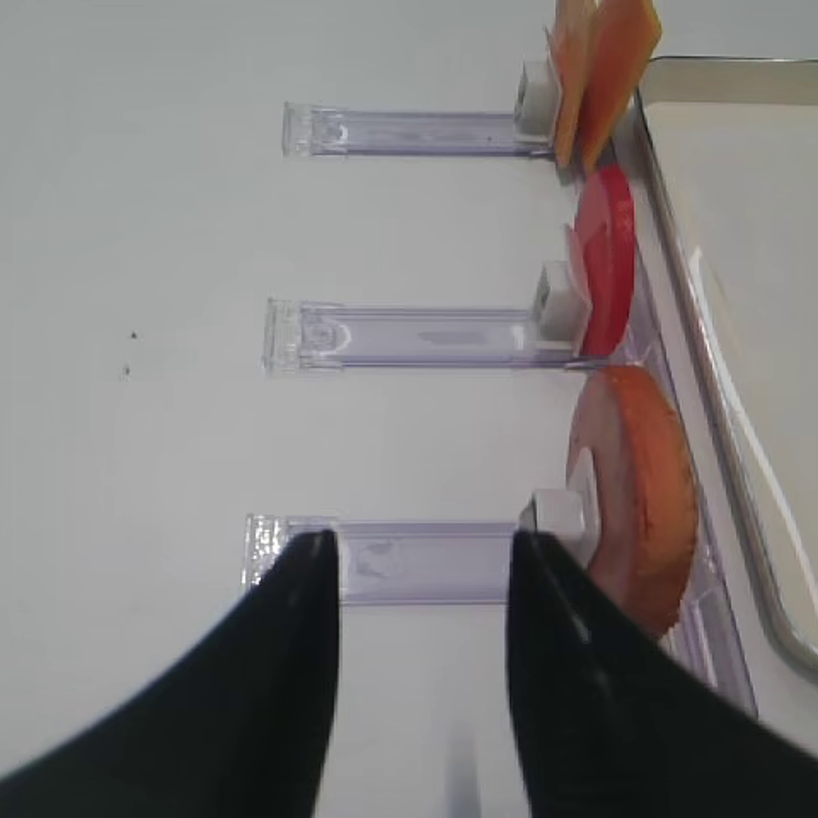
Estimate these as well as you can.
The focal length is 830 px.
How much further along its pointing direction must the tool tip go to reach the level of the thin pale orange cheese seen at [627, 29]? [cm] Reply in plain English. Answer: The along-axis distance from the fingertips to the thin pale orange cheese seen at [627, 29] works out to 34.3 cm.
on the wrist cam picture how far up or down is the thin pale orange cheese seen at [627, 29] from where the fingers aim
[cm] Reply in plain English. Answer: In the end effector frame, the vertical misalignment between the approach axis and the thin pale orange cheese seen at [627, 29] is 7.6 cm up.
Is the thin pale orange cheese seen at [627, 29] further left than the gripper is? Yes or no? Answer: No
